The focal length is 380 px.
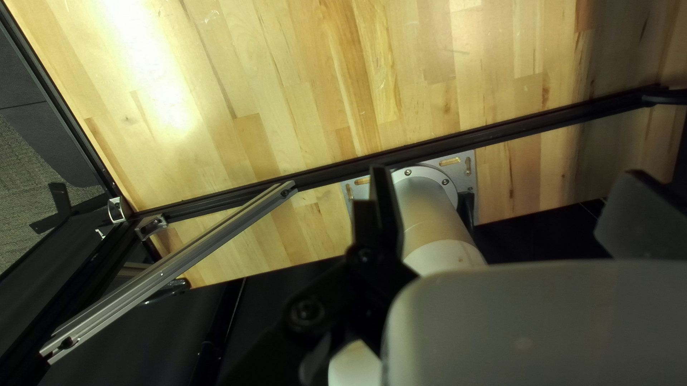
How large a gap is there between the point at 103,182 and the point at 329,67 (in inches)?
13.37

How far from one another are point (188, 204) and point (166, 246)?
78mm

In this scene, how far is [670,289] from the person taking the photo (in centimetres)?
7.2

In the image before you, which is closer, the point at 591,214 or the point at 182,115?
the point at 182,115

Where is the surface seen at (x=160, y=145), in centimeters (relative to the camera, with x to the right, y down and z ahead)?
(-23.2, -5.8, 48.8)

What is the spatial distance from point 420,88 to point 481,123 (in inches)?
3.84

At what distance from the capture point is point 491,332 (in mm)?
65

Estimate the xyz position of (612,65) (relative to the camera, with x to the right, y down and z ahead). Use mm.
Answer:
(333, -154, 465)

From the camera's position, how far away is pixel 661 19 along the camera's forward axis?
44.1cm

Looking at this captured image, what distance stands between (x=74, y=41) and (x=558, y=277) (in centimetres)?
52.2

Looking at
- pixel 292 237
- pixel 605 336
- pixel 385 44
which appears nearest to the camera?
pixel 605 336

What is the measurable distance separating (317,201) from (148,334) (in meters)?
0.509

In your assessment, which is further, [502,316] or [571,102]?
[571,102]

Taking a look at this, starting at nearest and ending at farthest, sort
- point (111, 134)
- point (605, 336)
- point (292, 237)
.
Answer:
point (605, 336)
point (111, 134)
point (292, 237)

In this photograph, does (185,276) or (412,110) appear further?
(185,276)

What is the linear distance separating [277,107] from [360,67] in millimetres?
112

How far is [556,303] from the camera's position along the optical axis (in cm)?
6.9

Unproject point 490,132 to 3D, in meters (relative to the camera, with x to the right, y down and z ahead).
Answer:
(0.195, -0.075, 0.493)

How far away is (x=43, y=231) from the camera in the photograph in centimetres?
163.6

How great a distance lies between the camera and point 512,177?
531mm

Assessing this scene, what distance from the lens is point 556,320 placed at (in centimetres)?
6.6

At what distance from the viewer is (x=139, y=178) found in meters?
0.510

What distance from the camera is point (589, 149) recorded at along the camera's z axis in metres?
0.515
